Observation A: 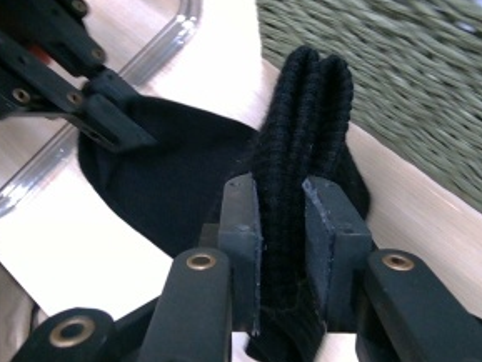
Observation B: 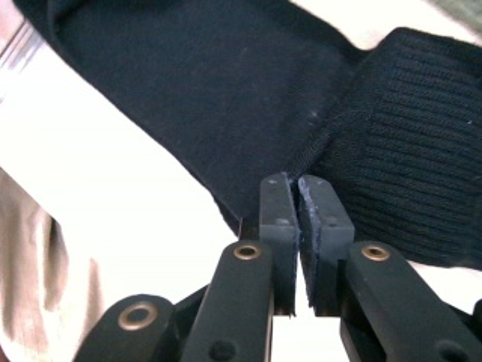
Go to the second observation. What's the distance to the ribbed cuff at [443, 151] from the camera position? It's roughly 10.2cm from the lens.
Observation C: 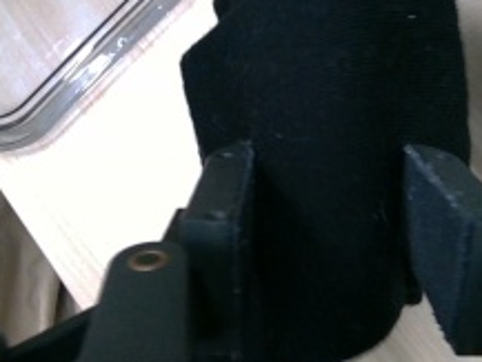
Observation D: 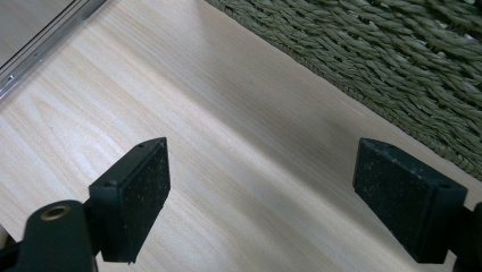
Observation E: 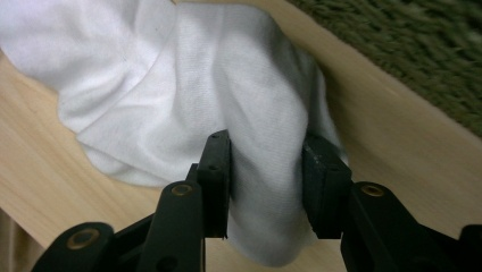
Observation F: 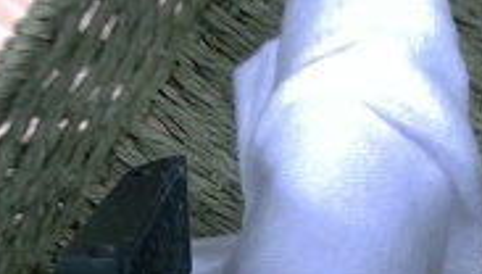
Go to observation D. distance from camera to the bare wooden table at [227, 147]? Approximately 14.8cm.
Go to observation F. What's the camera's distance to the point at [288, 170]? It's about 10.3cm away.
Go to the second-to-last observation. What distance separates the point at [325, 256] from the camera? Looks like 12.4cm.
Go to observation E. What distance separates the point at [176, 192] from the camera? The depth is 6.7cm.
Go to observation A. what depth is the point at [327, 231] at I'd estimate 7.5cm.
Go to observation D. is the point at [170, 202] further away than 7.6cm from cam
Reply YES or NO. YES
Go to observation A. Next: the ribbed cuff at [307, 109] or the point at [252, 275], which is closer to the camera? The point at [252, 275].
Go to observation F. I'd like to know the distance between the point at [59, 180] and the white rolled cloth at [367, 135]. Best guess: 9.0cm.
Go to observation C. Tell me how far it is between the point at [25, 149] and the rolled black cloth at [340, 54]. It comes to 13.5cm.
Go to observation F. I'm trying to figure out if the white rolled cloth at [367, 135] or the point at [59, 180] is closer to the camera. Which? The white rolled cloth at [367, 135] is closest.
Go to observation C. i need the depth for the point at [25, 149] Around 18.2cm.
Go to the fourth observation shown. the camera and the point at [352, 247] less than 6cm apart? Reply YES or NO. NO
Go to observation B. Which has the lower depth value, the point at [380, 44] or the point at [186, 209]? The point at [380, 44], I think.
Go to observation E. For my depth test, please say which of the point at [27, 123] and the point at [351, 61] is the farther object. I think the point at [27, 123].
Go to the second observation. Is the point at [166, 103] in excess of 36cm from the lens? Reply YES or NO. NO
